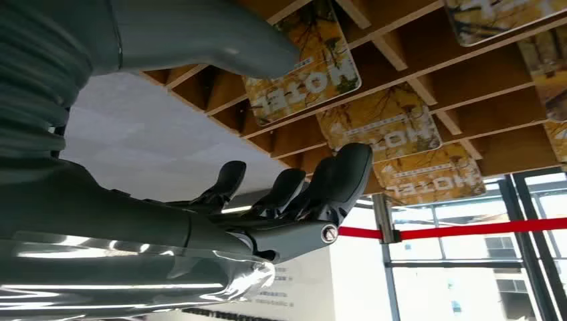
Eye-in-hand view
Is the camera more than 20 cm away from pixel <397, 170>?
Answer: No
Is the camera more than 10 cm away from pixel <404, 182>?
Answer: Yes
